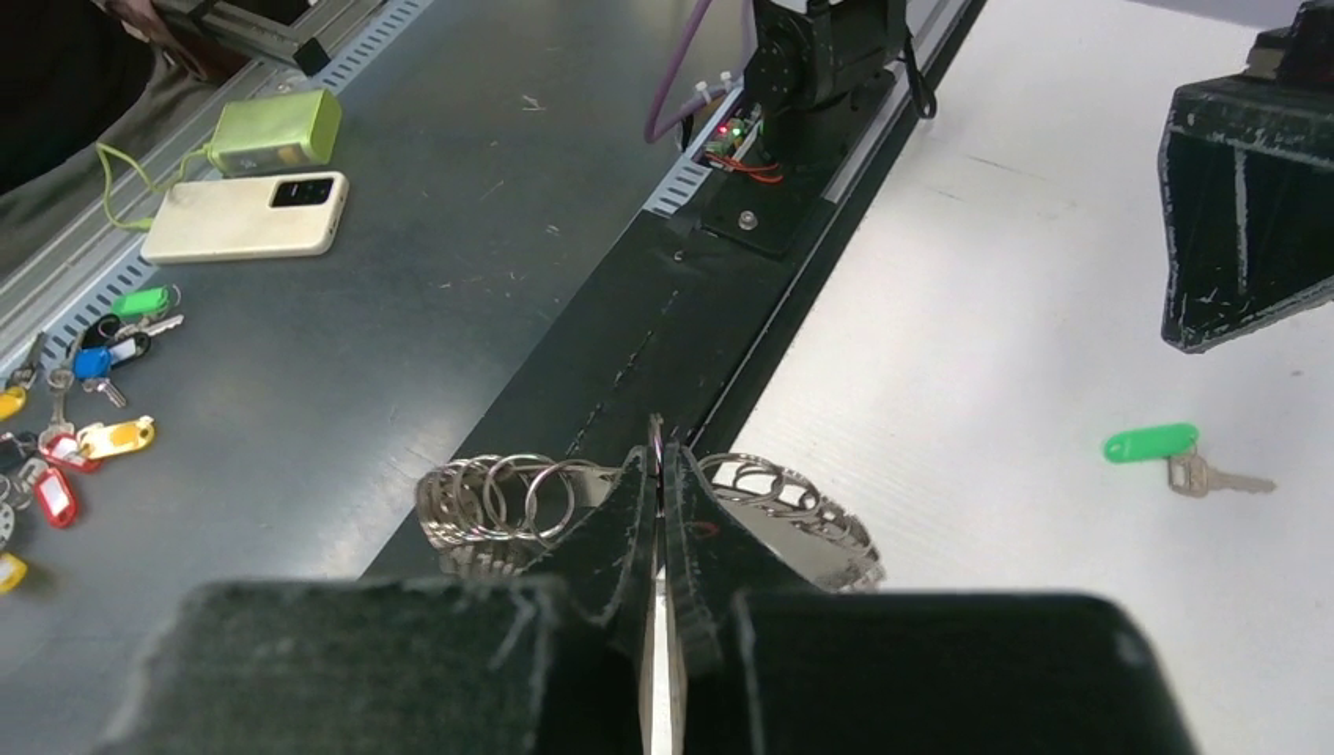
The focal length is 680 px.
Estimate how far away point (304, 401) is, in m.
0.480
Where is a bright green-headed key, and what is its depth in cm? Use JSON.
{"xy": [1160, 441], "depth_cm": 37.5}
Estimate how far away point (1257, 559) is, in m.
0.357
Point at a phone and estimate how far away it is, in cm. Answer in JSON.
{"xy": [233, 219], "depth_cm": 55.5}
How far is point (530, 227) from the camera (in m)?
0.524
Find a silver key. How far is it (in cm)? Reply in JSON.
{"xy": [1193, 478], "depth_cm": 37.8}
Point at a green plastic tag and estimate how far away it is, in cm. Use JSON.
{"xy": [150, 299], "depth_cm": 53.6}
